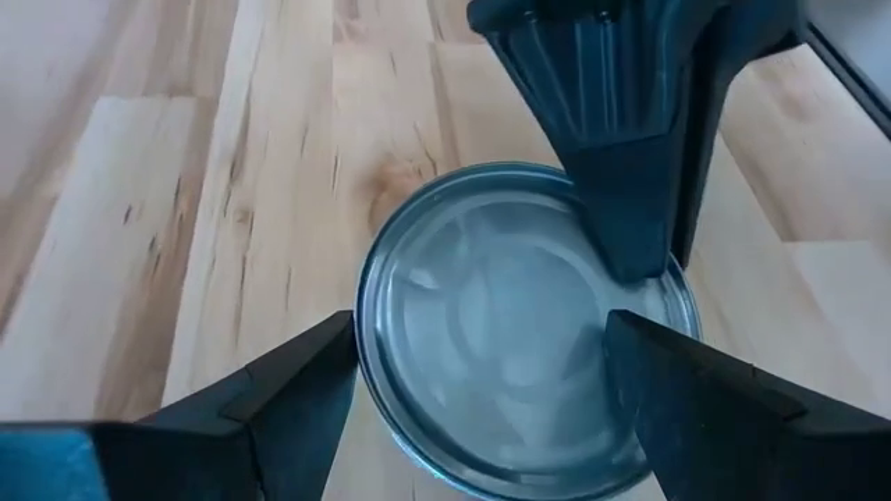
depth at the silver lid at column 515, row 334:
0.11m
